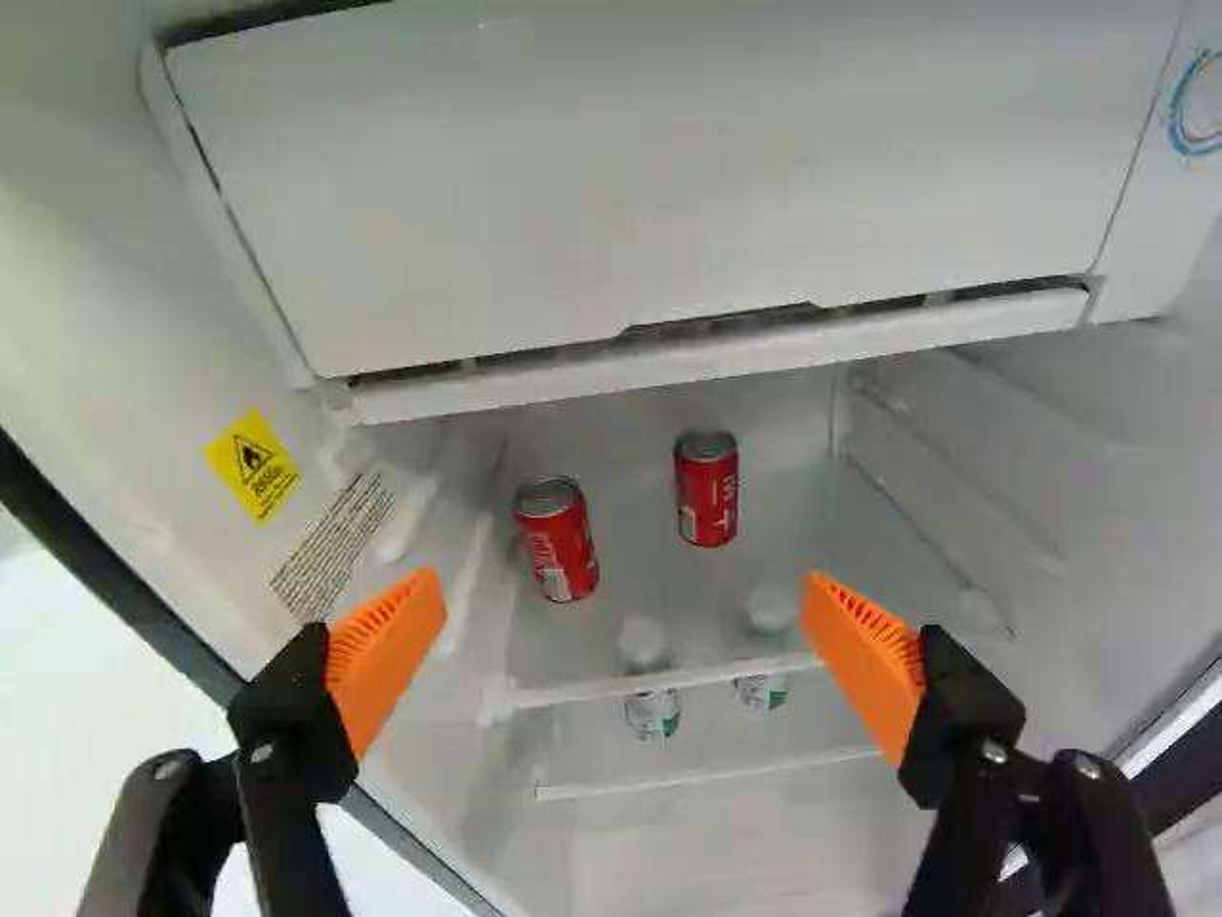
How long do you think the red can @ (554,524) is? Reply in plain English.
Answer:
Roughly 10.5 centimeters.
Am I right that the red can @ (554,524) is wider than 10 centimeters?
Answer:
No.
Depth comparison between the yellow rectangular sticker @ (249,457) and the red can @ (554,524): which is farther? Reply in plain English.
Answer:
That would be the red can.
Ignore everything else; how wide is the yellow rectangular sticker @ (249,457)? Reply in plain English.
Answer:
That'd be about 3.1 centimeters.
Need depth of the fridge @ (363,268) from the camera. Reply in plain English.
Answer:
Maybe 16.2 centimeters.
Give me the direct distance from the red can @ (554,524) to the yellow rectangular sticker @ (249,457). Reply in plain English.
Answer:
My estimate is 21.0 centimeters.
